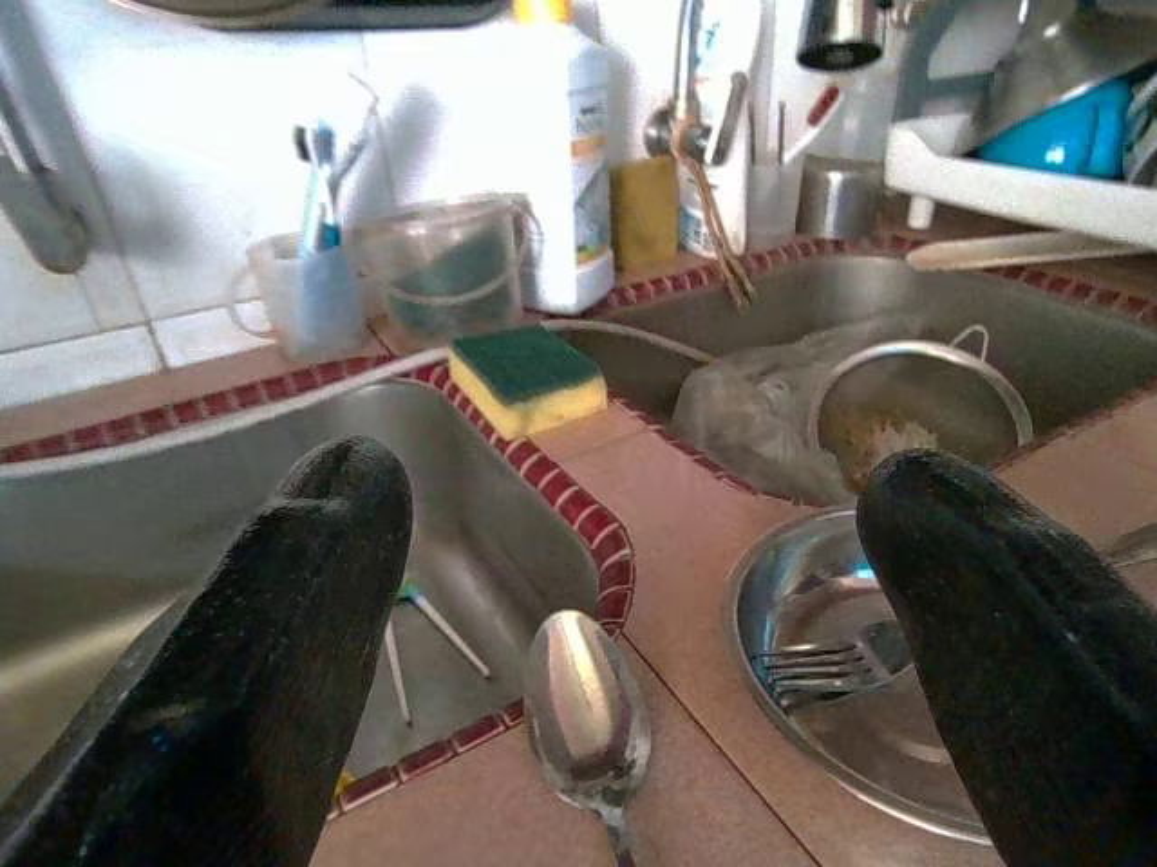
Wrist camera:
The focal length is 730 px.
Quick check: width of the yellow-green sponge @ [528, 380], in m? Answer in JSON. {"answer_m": 0.082}
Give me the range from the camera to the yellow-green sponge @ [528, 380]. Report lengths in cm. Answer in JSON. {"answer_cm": 42.7}
